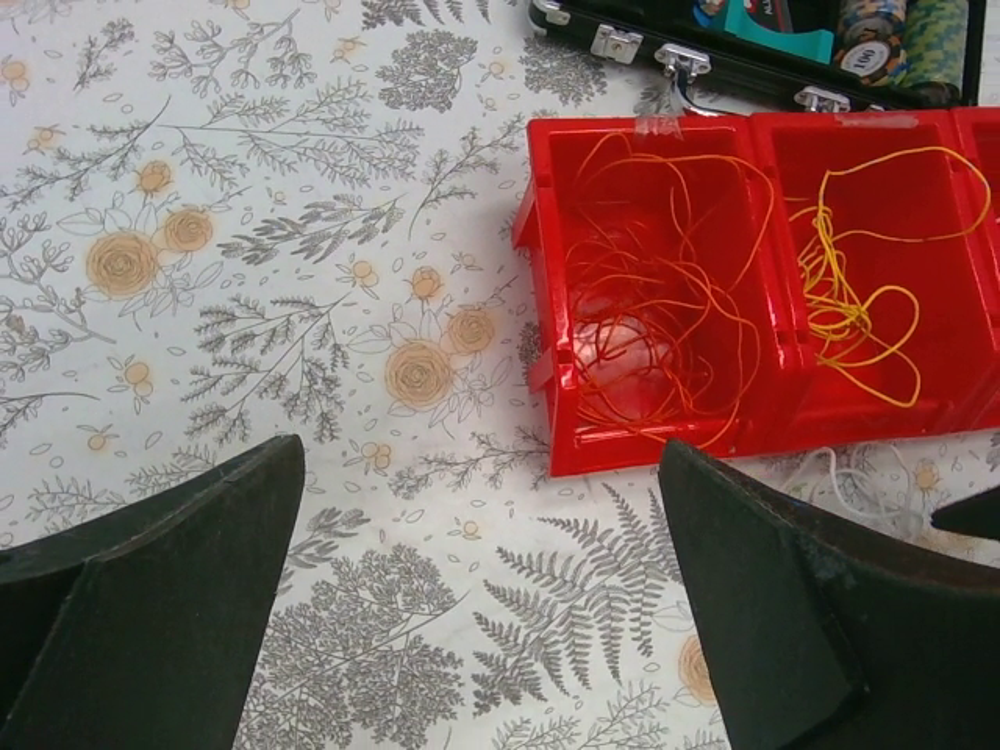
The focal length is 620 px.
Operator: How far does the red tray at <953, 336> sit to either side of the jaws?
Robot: 257 millimeters to the right
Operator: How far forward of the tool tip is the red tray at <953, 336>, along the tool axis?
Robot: 152 millimeters
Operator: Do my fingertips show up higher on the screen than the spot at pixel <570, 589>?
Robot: yes
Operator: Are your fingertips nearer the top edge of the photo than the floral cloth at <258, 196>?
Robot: no
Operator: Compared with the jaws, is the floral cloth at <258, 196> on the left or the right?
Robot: left
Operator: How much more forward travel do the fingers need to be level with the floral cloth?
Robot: 237 millimeters
